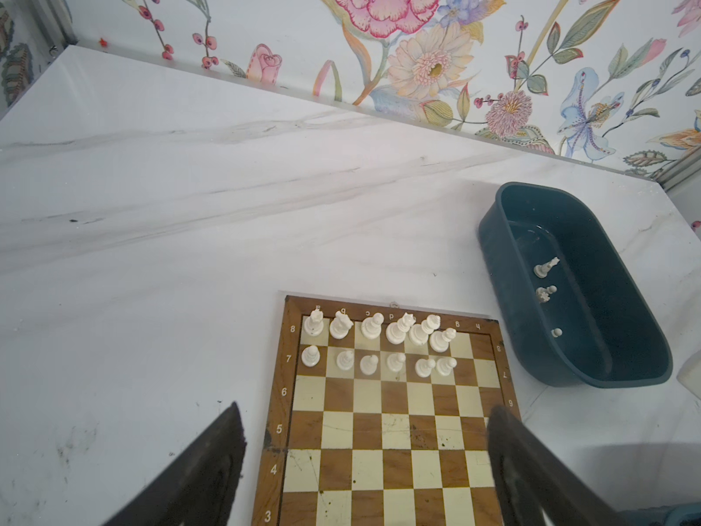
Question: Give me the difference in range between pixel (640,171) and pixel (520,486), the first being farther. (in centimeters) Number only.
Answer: 58.4

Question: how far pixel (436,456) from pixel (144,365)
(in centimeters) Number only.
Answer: 25.4

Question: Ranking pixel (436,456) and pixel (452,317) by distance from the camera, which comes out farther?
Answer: pixel (452,317)

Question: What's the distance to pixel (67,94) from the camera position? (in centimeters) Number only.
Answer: 37.1

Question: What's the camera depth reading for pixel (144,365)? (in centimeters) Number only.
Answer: 25.5

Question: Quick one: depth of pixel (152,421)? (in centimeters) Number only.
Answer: 23.8

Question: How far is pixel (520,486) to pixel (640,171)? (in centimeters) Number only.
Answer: 91.1

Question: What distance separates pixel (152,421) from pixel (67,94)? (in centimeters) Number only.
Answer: 38.2

